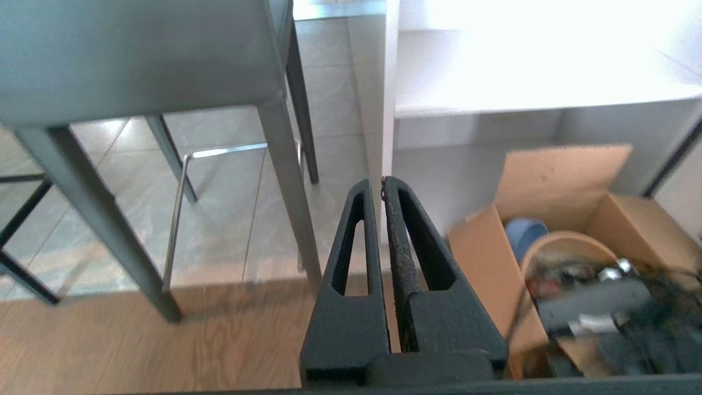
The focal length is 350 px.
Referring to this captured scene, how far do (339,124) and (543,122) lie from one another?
2.287 ft

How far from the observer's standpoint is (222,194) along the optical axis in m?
1.113

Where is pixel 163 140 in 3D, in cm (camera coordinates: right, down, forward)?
(-49.8, -15.6, 92.9)

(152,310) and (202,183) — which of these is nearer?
(152,310)

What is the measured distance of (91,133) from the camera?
1.376 meters

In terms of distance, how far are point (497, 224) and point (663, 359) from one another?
1.075ft

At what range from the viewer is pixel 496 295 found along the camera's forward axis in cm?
62.4

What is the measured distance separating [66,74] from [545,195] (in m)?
0.813

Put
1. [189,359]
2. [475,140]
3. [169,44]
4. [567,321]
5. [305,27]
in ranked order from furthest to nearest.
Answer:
1. [305,27]
2. [475,140]
3. [189,359]
4. [567,321]
5. [169,44]

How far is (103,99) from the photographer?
45.2 cm

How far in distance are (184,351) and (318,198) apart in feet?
1.739

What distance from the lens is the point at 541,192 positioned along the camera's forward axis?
718 mm

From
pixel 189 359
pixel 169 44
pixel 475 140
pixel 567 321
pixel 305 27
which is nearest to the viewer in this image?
pixel 169 44

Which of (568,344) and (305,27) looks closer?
(568,344)

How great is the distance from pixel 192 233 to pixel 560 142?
1.081 meters

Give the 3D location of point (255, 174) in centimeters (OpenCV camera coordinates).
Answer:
(-32.2, -8.3, 117.5)

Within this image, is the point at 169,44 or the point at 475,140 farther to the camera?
the point at 475,140

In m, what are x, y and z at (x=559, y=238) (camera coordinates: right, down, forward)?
(0.397, 0.075, 0.677)

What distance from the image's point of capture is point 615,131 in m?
0.790

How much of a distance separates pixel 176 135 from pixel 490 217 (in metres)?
1.177

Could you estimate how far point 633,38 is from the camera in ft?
2.314

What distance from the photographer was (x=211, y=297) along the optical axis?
33.99 inches

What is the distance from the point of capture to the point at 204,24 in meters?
0.404
